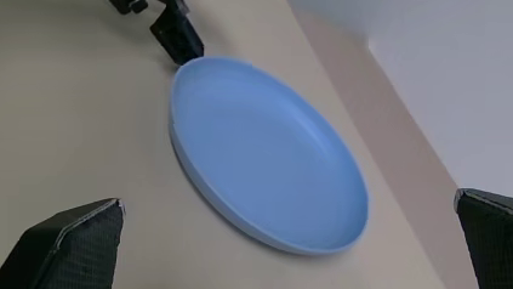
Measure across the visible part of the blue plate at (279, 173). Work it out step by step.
Real size ~ 19.1 cm
Opposite edges: (178, 71), (351, 245)
Size in pixels = sqrt((351 - 178)**2 + (245 - 71)**2) = 245 px
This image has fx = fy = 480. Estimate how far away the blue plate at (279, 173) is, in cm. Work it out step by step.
Distance from the camera = focal length * real size / size in pixels = 480 * 19.1 / 245 = 37.4 cm
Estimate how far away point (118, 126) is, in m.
0.318
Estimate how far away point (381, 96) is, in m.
0.702
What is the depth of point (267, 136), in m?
0.416
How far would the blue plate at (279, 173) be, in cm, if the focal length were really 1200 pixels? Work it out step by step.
Distance from the camera = focal length * real size / size in pixels = 1200 * 19.1 / 245 = 93.6 cm
